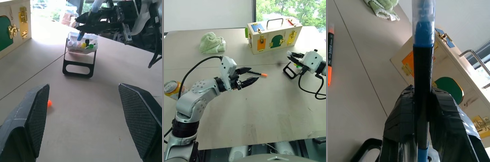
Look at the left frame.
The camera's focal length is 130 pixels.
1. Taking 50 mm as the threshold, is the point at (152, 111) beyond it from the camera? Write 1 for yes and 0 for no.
1
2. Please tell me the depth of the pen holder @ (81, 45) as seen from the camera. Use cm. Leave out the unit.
33.5
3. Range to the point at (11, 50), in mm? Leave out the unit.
377
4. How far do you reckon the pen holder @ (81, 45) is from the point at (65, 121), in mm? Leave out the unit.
194
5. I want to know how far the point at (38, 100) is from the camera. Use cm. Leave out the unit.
7.2
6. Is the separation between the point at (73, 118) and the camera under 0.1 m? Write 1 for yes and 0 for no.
0
